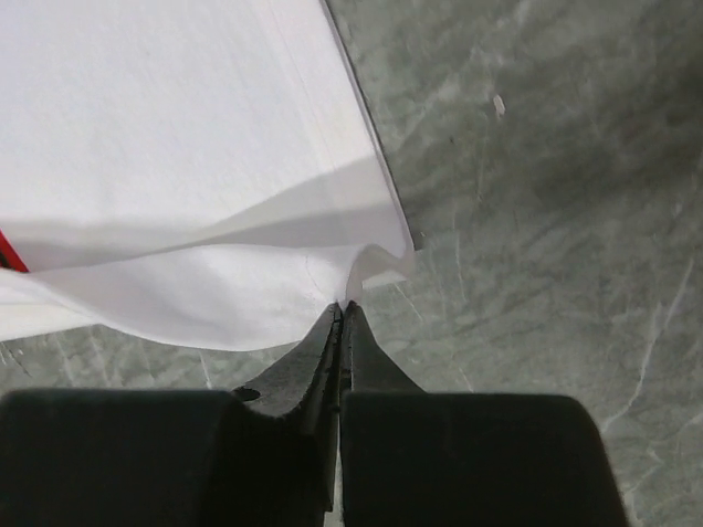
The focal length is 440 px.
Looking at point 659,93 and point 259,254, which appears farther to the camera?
point 259,254

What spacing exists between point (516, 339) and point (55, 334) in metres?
0.28

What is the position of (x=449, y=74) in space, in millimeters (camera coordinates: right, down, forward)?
(37, -71, 162)

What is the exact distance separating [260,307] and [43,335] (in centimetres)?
16.2

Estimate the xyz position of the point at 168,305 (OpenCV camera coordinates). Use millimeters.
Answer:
(-102, 23, 243)

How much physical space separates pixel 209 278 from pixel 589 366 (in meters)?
0.19

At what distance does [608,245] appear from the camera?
0.17 m

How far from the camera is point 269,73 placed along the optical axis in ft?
0.58

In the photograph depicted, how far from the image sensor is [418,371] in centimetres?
22.4

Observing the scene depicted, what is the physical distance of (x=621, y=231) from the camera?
0.562 ft

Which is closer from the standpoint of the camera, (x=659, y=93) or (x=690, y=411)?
(x=659, y=93)

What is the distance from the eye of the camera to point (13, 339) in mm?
287

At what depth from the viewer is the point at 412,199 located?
18.6cm

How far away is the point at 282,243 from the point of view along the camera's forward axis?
0.687ft

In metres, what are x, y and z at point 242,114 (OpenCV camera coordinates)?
(-0.047, -0.064, 0.187)

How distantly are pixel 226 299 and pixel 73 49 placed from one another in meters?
0.13

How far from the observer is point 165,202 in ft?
0.71

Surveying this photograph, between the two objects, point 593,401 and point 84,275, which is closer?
point 593,401

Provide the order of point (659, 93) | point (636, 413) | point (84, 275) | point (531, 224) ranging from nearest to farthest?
point (659, 93)
point (531, 224)
point (636, 413)
point (84, 275)

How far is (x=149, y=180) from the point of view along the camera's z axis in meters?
0.21

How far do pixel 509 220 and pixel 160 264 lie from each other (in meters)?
0.18

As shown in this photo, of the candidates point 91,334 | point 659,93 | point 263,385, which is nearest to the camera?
point 263,385

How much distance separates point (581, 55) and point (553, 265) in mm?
82
